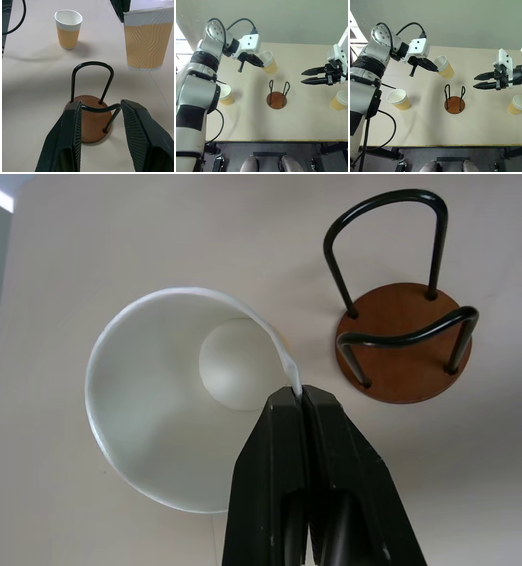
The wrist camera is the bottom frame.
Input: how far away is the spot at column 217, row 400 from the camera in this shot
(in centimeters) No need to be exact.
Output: 17
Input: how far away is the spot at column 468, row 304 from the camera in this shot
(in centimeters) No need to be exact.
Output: 25
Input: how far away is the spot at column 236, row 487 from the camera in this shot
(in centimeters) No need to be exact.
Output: 6
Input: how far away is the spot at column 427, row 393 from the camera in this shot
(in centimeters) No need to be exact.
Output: 24
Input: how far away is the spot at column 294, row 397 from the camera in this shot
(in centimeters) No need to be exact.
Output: 9
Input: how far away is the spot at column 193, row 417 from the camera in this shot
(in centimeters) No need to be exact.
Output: 15
